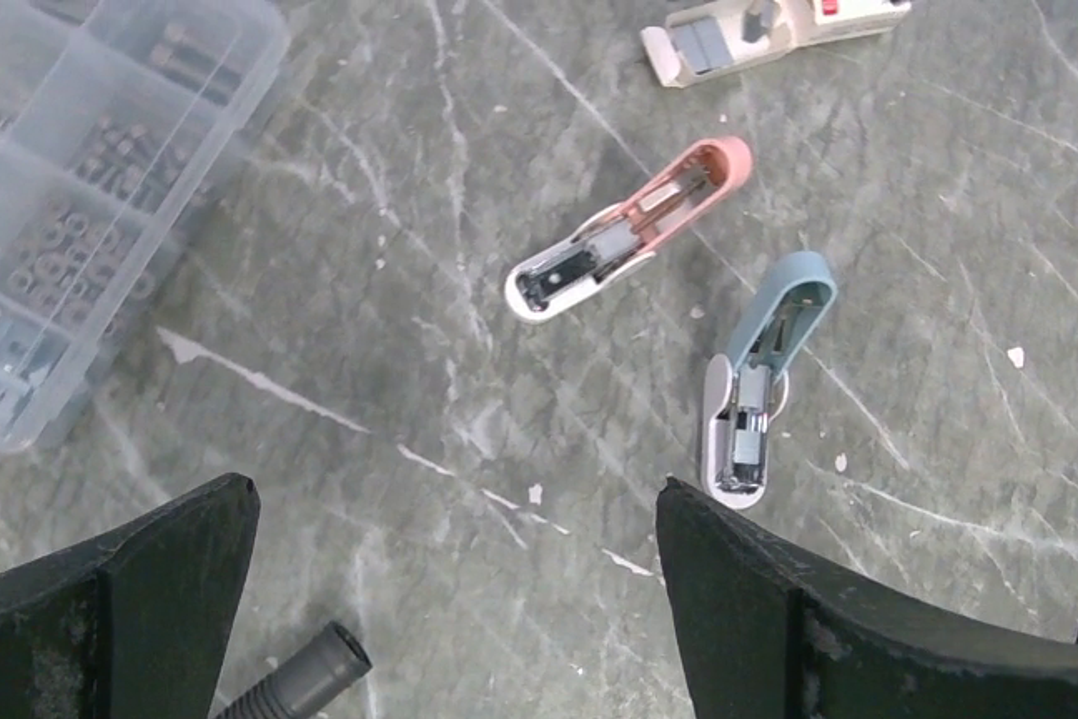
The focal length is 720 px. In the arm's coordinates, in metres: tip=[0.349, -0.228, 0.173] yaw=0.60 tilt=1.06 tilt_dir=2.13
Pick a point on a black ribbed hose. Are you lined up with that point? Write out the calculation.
Black ribbed hose: pixel (265, 716)
Spot straight below the gripper: (440, 510)
Error right in the picture ≈ -0.064 m
Error up in the picture ≈ -0.077 m
Picture right, in the arm's axes = (cos(yaw), sin(yaw)) = (cos(0.60), sin(0.60)) = (0.825, 0.565)
Picture up, in the arm's axes = (-sin(yaw), cos(yaw)) = (-0.565, 0.825)
Move = error right × picture right + error up × picture up = -0.064 × (0.825, 0.565) + (-0.077) × (-0.565, 0.825) = (-0.009, -0.100) m
Target = tip + move = (0.349, -0.228) + (-0.009, -0.100) = (0.340, -0.328) m
Length of the move = √((-0.009)² + (-0.100)²) = 0.100 m
Lined up (within 0.02 m)? 0.100 ≥ 0.02, so no
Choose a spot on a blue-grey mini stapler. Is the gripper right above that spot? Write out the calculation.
Blue-grey mini stapler: pixel (746, 375)
Spot straight below the gripper: (440, 510)
Error right in the picture ≈ 0.129 m
Error up in the picture ≈ 0.057 m
Picture right, in the arm's axes = (cos(yaw), sin(yaw)) = (cos(0.60), sin(0.60)) = (0.825, 0.565)
Picture up, in the arm's axes = (-sin(yaw), cos(yaw)) = (-0.565, 0.825)
Move = error right × picture right + error up × picture up = 0.129 × (0.825, 0.565) + 0.057 × (-0.565, 0.825) = (0.074, 0.120) m
Target = tip + move = (0.349, -0.228) + (0.074, 0.120) = (0.423, -0.108) m
Length of the move = √(0.074² + 0.120²) = 0.141 m
Lined up (within 0.02 m)? 0.141 ≥ 0.02, so no
